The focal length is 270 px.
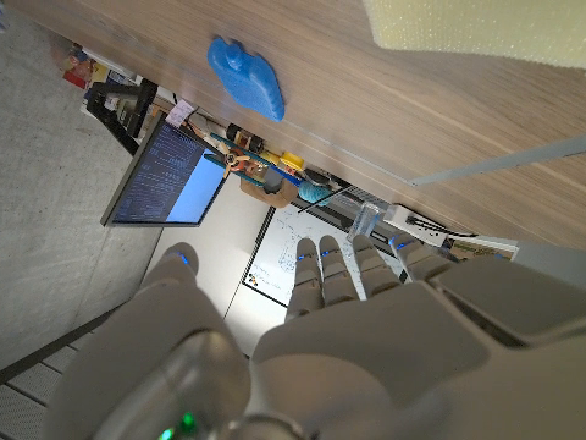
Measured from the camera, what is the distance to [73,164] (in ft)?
4.292

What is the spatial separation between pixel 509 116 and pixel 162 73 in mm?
650

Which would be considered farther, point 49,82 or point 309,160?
point 49,82

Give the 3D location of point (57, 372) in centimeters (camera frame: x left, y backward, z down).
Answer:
(141.6, -151.1, 84.1)

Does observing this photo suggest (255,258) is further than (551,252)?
Yes

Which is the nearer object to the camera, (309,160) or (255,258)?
(309,160)

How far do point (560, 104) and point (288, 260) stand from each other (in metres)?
2.158

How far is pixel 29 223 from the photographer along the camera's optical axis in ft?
3.936

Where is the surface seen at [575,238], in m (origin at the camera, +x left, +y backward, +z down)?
(-0.369, -0.376, 0.024)

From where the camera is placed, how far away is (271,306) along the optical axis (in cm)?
255.8

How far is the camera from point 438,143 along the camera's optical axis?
0.306m

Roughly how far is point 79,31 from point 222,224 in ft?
6.593

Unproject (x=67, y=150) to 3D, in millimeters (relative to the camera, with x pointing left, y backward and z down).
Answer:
(1080, -1250, -302)

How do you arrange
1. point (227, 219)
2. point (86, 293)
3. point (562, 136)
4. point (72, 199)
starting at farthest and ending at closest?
point (227, 219) > point (86, 293) > point (72, 199) > point (562, 136)

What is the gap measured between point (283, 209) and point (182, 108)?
4.975 ft

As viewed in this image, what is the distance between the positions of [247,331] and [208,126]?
76.46 inches

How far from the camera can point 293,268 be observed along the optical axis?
7.523 feet

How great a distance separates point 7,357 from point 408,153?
2137mm

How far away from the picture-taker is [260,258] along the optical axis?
230.9 cm

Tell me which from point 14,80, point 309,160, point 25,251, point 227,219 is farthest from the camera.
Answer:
point 227,219

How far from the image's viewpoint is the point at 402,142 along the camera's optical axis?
0.348 meters

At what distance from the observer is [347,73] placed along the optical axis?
0.860 feet

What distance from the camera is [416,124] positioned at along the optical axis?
0.944 ft
